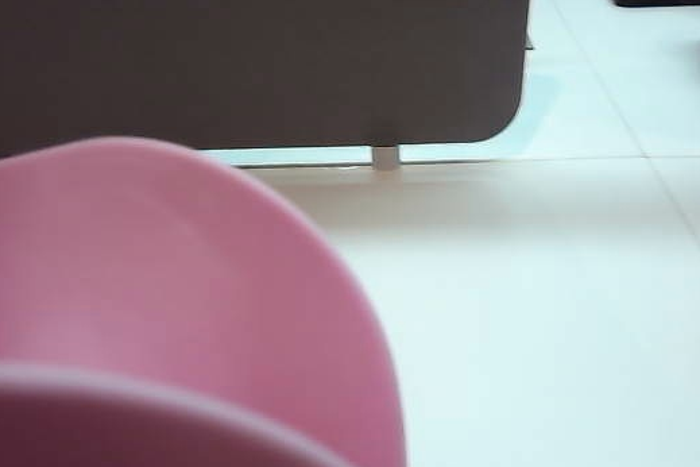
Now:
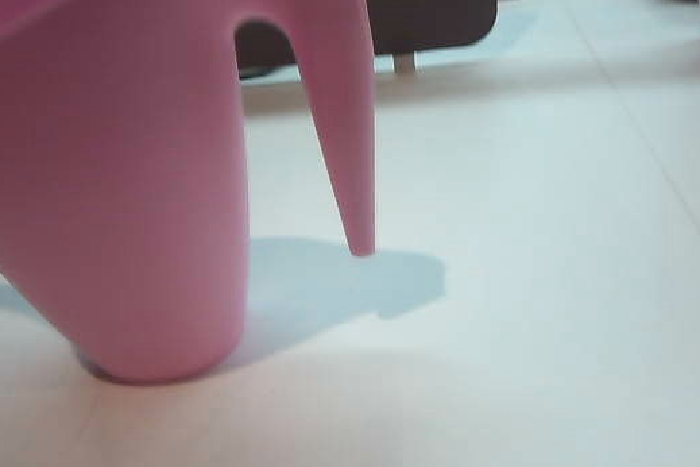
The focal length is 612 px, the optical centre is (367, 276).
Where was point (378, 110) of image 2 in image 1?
[348, 244]
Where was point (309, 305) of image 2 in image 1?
out of view
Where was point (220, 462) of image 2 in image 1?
out of view
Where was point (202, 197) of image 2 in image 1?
out of view
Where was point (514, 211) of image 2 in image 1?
out of view
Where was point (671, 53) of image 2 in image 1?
out of view
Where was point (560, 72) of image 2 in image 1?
[609, 195]
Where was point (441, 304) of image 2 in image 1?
out of view
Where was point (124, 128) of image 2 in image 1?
out of view
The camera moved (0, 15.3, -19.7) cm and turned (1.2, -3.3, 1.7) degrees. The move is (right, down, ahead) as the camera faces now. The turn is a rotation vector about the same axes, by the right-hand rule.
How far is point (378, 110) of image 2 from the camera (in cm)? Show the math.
Match in image 1: (348, 244)
Lens distortion: small
With the camera's turn undone = (348, 244) rotated by (-1.2, 3.3, -1.7) degrees = (383, 257)
Shift in y = 257 - 110 = 147 px
Pixels from centre = 257 - 276 = -19 px
Depth = (focal length * move down - pixels from centre * move ahead) / shift = (612 * 15.3 - (-19) * (-19.7)) / 147 = (9363.6 - 374.3) / 147 = 8989.3 / 147 = 61.2 cm
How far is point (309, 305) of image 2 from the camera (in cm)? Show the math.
Match in image 1: out of view, so can't triangulate
Estimated depth ≈ 36.6 cm
